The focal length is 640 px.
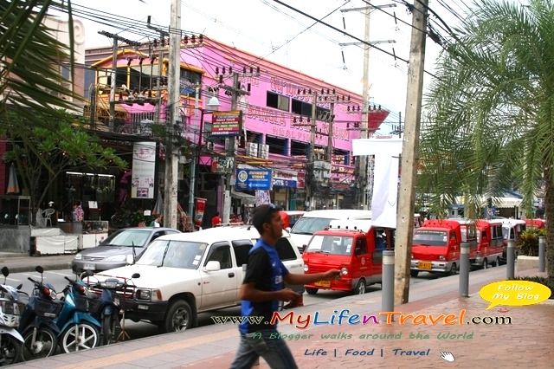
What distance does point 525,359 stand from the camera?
7.53m

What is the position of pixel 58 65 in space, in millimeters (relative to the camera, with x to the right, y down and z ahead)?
(-1006, -548, 2928)

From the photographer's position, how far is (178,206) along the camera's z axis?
3027 centimetres

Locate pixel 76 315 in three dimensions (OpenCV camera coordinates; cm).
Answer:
(-272, 178, 862)

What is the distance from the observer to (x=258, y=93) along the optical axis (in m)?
41.6

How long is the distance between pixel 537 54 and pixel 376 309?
18.0 ft

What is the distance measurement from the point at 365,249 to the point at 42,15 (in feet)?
49.3

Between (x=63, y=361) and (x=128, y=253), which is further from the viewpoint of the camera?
(x=128, y=253)

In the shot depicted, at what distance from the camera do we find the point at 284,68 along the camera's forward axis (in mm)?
44906

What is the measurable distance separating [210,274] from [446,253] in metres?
12.7

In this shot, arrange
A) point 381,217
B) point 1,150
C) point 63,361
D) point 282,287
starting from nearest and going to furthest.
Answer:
point 282,287 < point 63,361 < point 381,217 < point 1,150

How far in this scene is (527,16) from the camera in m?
11.5

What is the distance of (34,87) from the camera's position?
279 cm

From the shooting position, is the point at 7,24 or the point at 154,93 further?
the point at 154,93

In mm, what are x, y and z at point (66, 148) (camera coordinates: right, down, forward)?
(-5907, -1007, 17828)

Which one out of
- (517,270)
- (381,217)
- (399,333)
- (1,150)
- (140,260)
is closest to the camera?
(399,333)

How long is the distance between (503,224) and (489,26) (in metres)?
19.8

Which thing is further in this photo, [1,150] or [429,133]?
[1,150]

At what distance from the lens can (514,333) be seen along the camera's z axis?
9.17 meters

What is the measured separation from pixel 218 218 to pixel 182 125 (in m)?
6.31

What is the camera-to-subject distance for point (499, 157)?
1163cm

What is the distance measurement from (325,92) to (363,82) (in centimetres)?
994

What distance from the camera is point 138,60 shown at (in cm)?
3653
